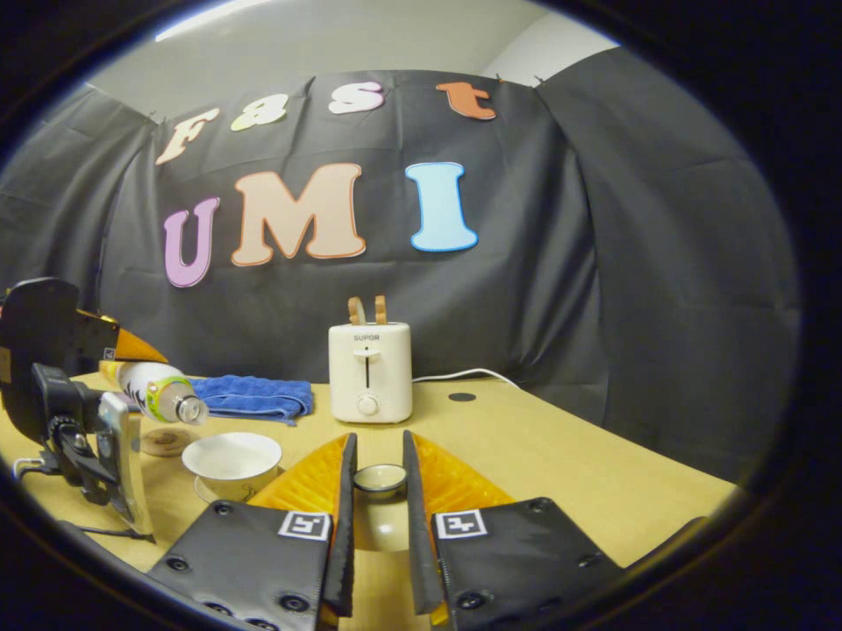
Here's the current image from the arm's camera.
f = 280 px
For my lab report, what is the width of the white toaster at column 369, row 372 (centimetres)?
Somewhere near 13.0 centimetres.
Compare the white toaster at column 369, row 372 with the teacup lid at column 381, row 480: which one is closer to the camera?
The teacup lid is in front.
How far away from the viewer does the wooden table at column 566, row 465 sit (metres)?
0.233 metres or so.
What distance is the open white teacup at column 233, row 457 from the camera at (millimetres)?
Close to 201 millimetres.
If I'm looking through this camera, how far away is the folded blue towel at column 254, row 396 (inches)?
About 18.7 inches.
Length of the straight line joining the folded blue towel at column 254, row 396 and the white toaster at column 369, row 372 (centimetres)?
I'd say 23.9 centimetres.
